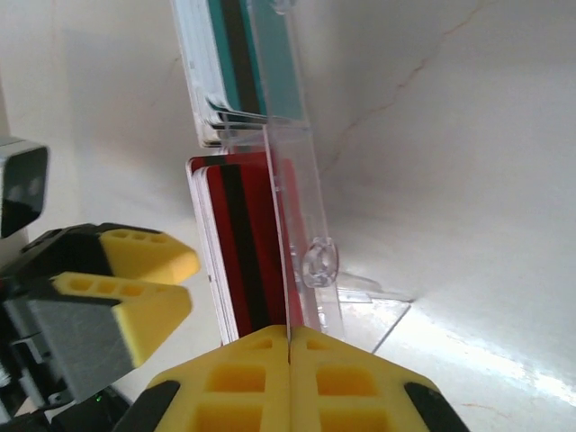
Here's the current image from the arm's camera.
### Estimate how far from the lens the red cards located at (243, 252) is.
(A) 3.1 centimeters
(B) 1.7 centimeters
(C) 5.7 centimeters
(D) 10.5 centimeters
(D)

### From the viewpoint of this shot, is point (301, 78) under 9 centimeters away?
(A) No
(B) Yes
(A)

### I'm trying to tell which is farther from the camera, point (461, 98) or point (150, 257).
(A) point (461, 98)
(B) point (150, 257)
(B)

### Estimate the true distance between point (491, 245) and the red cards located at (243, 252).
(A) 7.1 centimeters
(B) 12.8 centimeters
(B)

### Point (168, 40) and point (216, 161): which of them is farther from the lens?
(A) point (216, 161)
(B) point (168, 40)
(B)

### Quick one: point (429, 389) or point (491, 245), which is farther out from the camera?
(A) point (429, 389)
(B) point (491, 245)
(B)

